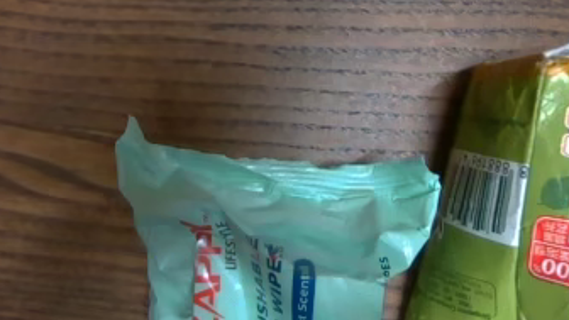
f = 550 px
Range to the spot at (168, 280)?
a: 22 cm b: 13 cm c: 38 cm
b
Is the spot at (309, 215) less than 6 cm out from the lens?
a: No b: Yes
a
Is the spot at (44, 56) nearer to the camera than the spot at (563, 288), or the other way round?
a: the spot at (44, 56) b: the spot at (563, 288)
b
